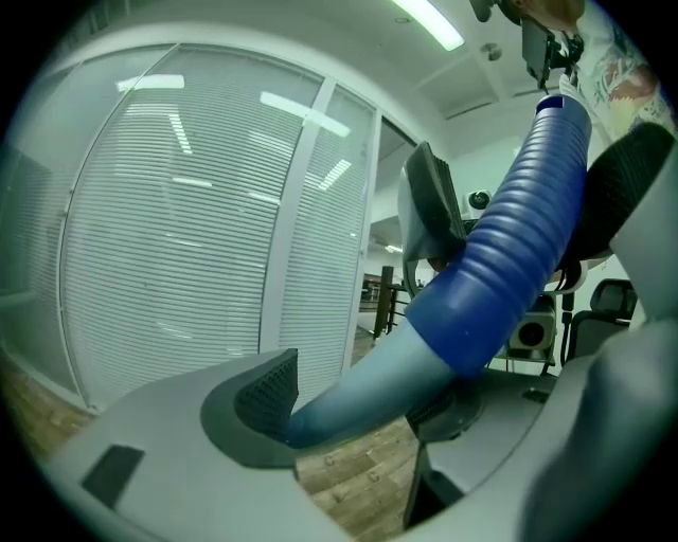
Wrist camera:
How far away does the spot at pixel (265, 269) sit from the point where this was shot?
Roughly 69.5 cm.
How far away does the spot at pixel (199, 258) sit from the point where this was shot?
Roughly 54.8 cm.
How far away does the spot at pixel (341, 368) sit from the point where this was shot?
Roughly 92.3 cm.
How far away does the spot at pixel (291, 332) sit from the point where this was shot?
Roughly 76.5 cm.
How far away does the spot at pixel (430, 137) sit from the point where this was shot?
Roughly 135.3 cm.
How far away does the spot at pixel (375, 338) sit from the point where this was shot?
Roughly 260.1 cm.
